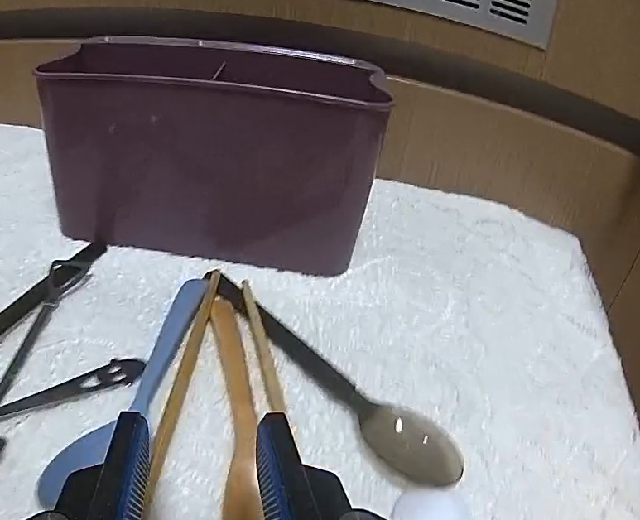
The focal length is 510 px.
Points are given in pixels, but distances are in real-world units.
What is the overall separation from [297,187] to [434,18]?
0.18m

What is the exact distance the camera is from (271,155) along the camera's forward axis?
0.25 metres

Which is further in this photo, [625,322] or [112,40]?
[625,322]

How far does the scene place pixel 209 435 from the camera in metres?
0.20

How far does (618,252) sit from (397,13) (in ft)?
0.92

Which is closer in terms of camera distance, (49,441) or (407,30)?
(49,441)

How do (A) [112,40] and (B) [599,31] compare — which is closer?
(A) [112,40]

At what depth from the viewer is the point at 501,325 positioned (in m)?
0.29

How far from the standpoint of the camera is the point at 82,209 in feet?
0.88

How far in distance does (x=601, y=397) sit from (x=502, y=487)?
0.316 ft

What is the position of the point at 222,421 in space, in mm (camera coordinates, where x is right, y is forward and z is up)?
(-39, 203, -67)

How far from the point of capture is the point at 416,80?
0.37 meters

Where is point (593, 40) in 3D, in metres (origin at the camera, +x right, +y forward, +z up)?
(0.216, 0.322, 0.164)

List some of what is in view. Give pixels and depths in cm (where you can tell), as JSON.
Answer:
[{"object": "chopstick", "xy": [180, 382], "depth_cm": 20.9}, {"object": "translucent brown spoon", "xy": [403, 440], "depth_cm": 20.6}, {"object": "white spoon", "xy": [432, 518], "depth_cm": 18.2}, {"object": "blue spoon", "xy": [138, 406]}, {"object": "wooden spoon", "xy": [242, 464]}, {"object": "white cloth", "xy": [494, 315], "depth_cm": 29.4}]

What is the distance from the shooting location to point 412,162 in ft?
1.30

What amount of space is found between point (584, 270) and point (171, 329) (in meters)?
0.30

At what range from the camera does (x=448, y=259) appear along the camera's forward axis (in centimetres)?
33.1

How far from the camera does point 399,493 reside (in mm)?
191
